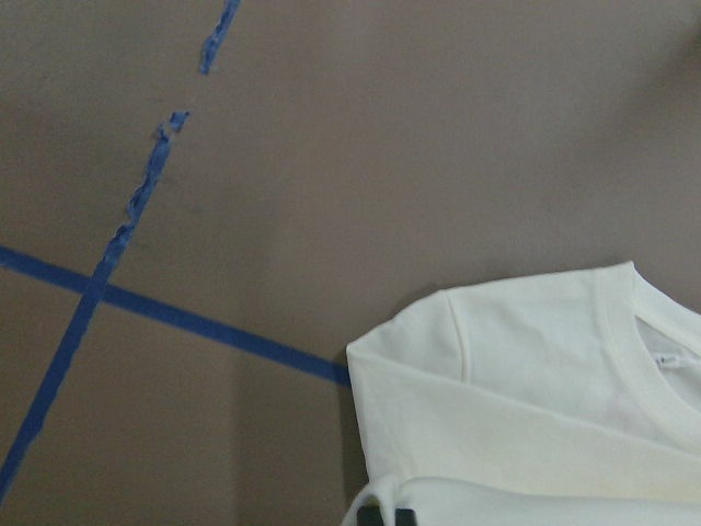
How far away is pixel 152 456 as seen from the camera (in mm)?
264

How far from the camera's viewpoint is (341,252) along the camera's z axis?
1.004ft

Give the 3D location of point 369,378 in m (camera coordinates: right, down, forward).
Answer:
(0.010, 0.062, 0.283)

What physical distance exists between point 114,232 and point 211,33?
5.60 inches

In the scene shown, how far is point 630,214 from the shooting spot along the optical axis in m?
0.347

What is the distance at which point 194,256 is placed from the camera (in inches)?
11.44

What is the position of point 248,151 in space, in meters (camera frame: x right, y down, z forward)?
(-0.063, -0.070, 0.310)

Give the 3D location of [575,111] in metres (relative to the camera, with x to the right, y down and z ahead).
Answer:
(0.158, -0.109, 0.359)

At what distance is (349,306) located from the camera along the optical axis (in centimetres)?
29.9

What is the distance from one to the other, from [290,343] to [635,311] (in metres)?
0.218

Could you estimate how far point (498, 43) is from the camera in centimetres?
36.1

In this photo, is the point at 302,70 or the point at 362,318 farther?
the point at 302,70

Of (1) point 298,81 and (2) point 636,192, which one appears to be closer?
(1) point 298,81

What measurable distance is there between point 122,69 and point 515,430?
315 millimetres

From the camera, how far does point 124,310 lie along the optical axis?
278mm

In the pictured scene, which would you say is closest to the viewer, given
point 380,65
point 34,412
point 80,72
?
point 34,412

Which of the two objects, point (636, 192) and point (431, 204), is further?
point (636, 192)

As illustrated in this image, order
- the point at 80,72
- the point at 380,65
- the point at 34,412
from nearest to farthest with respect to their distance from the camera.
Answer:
the point at 34,412 → the point at 80,72 → the point at 380,65

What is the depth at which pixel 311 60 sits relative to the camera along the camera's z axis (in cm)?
33.2

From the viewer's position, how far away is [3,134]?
28.8cm

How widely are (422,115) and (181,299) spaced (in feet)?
0.629

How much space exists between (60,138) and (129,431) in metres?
0.170

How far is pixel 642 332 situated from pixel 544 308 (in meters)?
0.065
